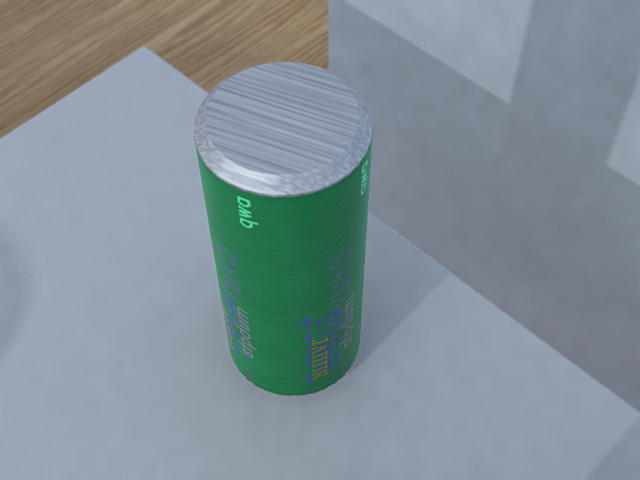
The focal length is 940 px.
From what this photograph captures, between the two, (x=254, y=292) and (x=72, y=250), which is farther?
(x=72, y=250)

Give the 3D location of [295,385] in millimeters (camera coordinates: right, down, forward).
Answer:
(-9, 55, 358)

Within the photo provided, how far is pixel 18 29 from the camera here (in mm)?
1763

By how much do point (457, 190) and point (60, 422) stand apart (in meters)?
0.351

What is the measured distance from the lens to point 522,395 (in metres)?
0.370

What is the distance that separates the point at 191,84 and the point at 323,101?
206 millimetres

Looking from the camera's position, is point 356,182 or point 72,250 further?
point 72,250

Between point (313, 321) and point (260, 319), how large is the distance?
1.8cm

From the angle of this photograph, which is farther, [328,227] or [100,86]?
[100,86]

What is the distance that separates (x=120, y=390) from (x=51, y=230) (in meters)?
0.088

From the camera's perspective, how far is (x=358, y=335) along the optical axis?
36.4 cm

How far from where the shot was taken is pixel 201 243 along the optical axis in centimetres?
41.3

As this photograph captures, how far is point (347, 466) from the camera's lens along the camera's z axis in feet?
1.158

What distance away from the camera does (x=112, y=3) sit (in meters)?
1.805

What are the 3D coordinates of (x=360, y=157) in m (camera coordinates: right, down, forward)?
(0.012, -0.024, 0.271)

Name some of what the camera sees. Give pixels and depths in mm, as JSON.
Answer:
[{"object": "can", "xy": [288, 220], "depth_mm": 273}]

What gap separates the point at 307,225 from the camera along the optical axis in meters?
0.276

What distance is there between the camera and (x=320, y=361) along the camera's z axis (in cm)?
34.7
